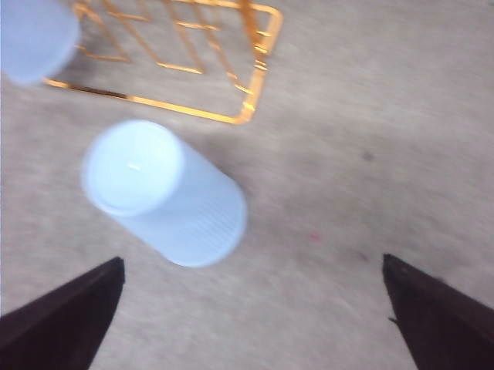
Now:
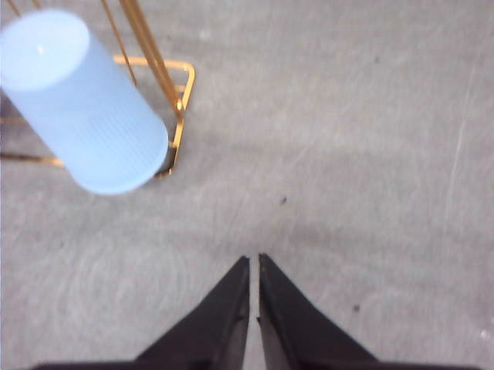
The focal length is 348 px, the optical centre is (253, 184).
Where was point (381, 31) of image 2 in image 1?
out of view
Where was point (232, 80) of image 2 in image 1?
[321, 24]
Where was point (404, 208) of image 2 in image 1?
out of view
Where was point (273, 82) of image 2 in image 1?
[367, 28]
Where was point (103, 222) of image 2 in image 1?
hidden
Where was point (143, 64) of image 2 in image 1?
[230, 6]
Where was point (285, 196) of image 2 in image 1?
[369, 152]
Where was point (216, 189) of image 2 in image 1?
[294, 138]
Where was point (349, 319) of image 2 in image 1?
hidden
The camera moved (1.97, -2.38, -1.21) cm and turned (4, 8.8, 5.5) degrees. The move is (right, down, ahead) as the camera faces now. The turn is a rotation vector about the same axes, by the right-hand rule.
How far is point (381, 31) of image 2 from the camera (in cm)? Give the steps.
Match in image 1: out of view, so can't triangulate
Depth by eye ≈ 37.8 cm
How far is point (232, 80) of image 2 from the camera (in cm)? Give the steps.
Match in image 1: (321, 24)
Lens distortion: small
With the camera's turn undone = (321, 24) rotated by (-4, -8.8, -5.5) degrees = (252, 52)
Parallax in y = 52 − 80 = -28 px
Pixels from centre = 52 − 184 = -132 px
Depth = (focal length × move down − pixels from centre × move ahead) ÷ parallax = (348 × (-2.38) − (-132) × (-1.21)) ÷ (-28) = (-828.24 − 159.72) ÷ (-28) = -987.96 ÷ (-28) = 35.3 cm
